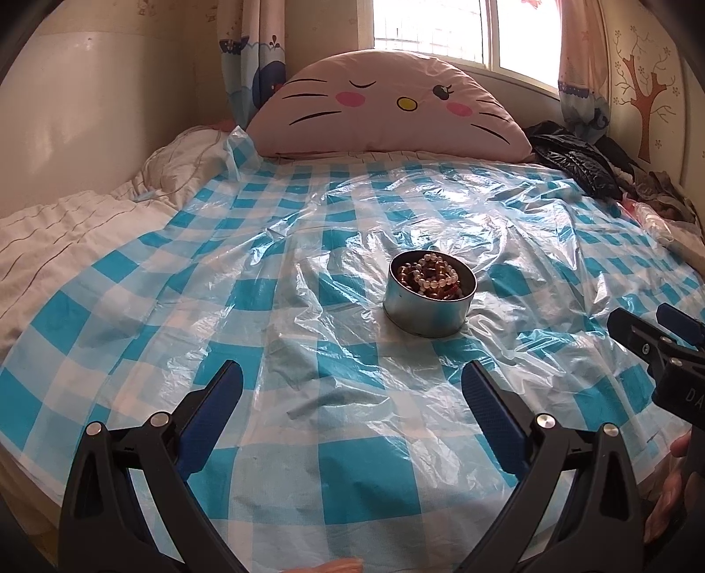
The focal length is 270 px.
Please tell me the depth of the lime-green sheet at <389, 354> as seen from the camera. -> not found
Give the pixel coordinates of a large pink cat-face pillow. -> <379, 110>
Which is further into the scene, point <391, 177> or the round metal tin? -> point <391, 177>
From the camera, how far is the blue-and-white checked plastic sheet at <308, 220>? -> 47.5 centimeters
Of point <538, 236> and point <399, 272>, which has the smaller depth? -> point <399, 272>
